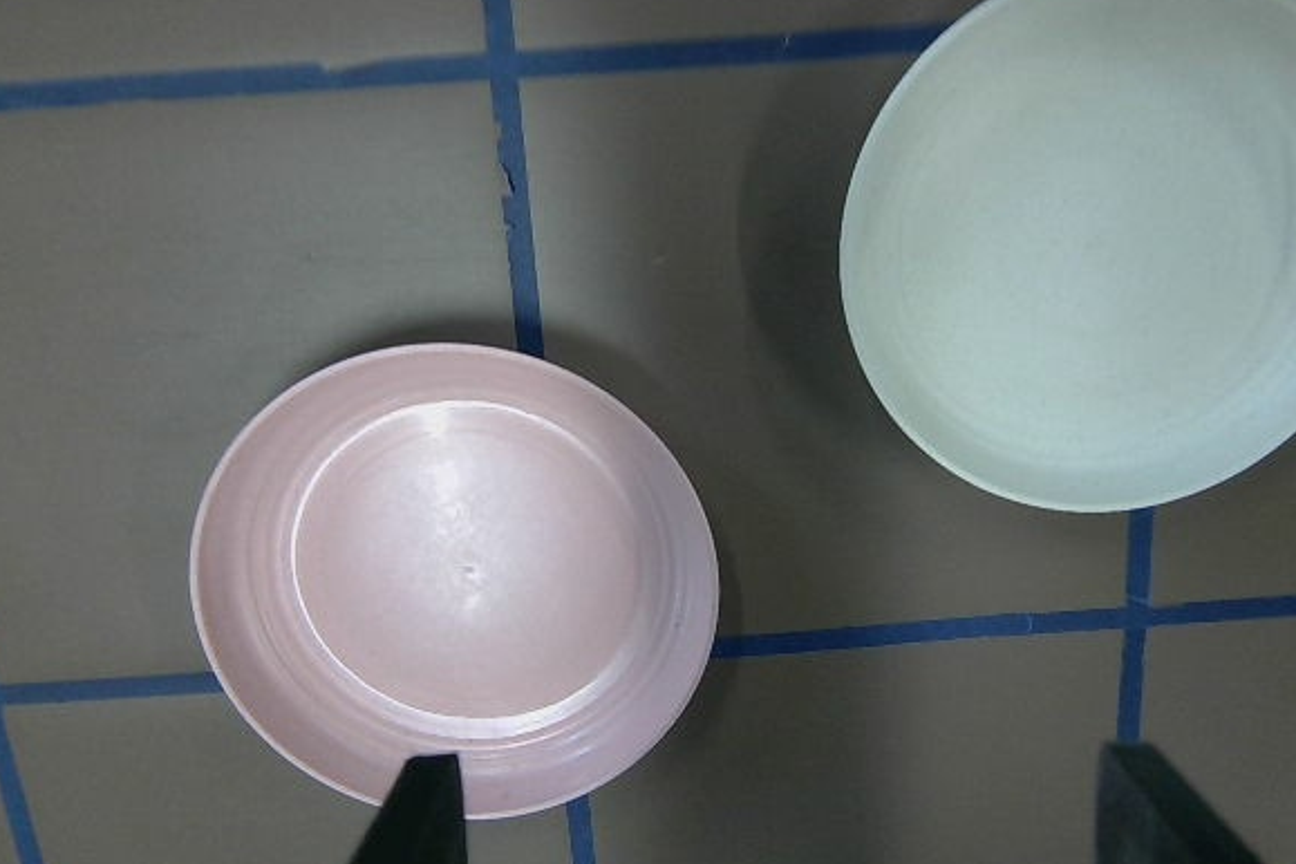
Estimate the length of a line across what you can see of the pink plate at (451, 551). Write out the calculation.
Real size ~ 19.6 cm
Opposite edges: (195, 537), (715, 620)
Apparent size = sqrt((715 - 195)**2 + (620 - 537)**2) = 527 px
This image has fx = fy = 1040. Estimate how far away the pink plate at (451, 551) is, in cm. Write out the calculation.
Depth = focal length * real size / apparent size = 1040 * 19.6 / 527 = 38.7 cm
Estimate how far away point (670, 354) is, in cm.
37.7
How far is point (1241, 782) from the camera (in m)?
0.430
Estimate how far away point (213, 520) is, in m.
0.387
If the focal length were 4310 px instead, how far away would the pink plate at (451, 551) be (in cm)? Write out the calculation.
Depth = focal length * real size / apparent size = 4310 * 19.6 / 527 = 160.3 cm
